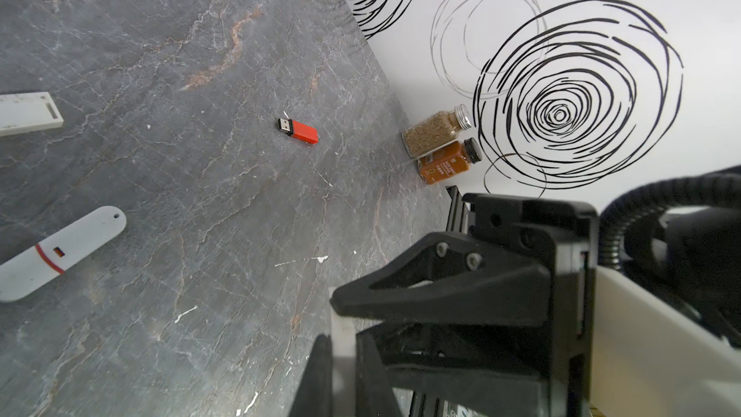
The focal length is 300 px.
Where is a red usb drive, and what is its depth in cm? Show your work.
Pixel: (298, 130)
Edges: (279, 123), (318, 138)
Size in pixels = sqrt((318 - 279)^2 + (138 - 123)^2) = 42 px
True size ≈ 4.8 cm
Depth = focal length * true size / size in pixels = 300 * 4.8 / 42 = 34.3 cm
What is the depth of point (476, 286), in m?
0.111
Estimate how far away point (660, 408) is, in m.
0.093
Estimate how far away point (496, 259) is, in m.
0.124
